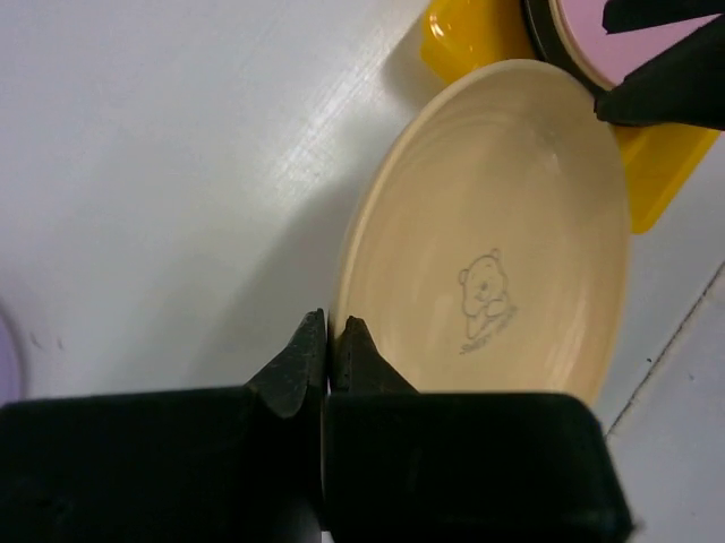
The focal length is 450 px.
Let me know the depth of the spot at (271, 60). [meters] 0.34 m
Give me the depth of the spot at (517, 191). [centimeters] 21 cm
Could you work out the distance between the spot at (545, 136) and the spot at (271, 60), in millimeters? 227 mm
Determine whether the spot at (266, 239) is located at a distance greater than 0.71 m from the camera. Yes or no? No
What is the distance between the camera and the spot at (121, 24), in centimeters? 31 cm
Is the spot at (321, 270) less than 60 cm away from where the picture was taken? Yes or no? Yes
